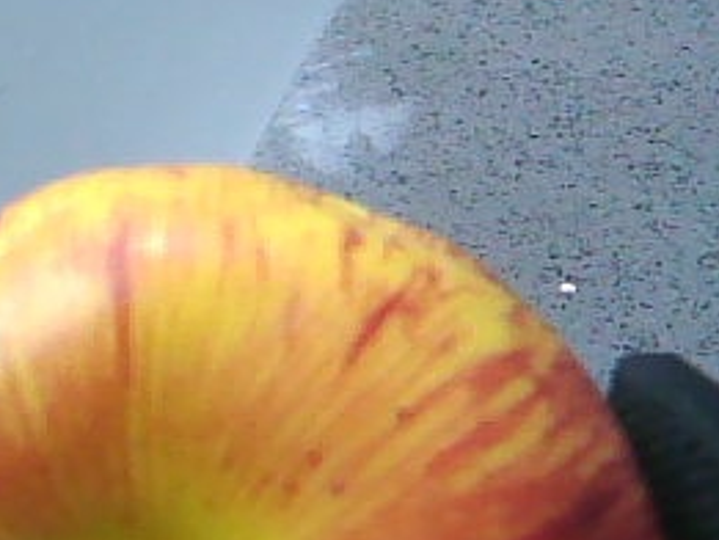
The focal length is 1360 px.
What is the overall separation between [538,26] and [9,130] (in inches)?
45.14

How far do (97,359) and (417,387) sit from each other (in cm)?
2.1

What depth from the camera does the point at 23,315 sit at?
3.60 inches

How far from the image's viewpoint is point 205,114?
1.616 m

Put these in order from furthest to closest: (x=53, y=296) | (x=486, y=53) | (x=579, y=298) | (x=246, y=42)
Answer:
(x=246, y=42)
(x=486, y=53)
(x=579, y=298)
(x=53, y=296)

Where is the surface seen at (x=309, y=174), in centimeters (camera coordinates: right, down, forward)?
(-2.0, -3.8, 54.8)

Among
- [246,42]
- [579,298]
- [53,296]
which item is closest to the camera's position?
[53,296]

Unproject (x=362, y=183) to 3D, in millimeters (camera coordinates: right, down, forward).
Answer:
(1, -34, 534)

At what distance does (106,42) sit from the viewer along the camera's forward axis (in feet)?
5.497

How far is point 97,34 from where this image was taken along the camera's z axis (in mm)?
1681

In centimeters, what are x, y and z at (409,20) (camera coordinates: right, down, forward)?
(2.1, -10.6, 57.5)

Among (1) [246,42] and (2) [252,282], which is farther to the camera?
(1) [246,42]

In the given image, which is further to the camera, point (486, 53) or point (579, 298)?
point (486, 53)

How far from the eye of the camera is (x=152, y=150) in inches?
62.57

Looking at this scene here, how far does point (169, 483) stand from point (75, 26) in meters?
1.667

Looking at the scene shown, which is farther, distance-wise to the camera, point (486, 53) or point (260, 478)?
point (486, 53)

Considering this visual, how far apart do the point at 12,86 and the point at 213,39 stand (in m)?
0.258

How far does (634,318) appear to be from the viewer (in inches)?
19.68

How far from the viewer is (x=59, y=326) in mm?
91

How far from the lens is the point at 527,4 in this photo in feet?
1.899

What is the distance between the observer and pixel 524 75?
1.832 ft

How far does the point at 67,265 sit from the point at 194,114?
1.545 metres

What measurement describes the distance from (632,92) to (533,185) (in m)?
0.062
